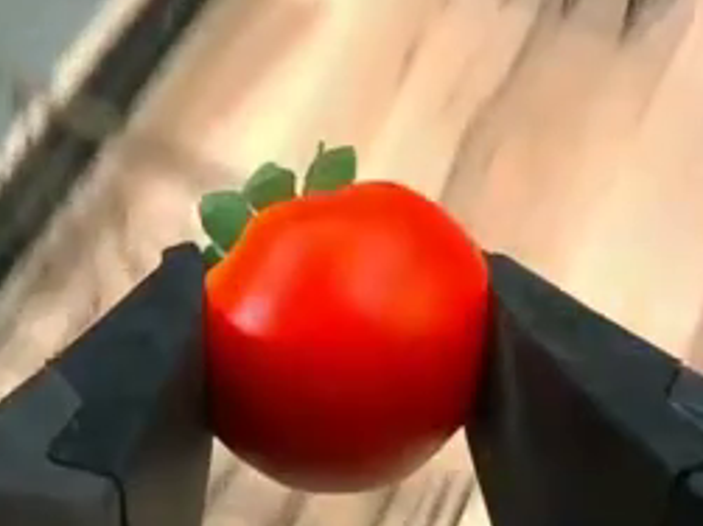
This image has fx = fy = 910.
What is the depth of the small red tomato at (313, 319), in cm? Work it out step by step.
True size ≈ 2.8 cm
Endpoints: (206, 323), (486, 313)
Size in the image = √((486 − 206)² + (323 − 313)²) = 280 px
Depth = focal length × true size ÷ size in the image = 910 × 2.8 ÷ 280 = 9.1 cm
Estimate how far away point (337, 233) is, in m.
0.089
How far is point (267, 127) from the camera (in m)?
0.371
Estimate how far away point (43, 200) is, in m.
0.360
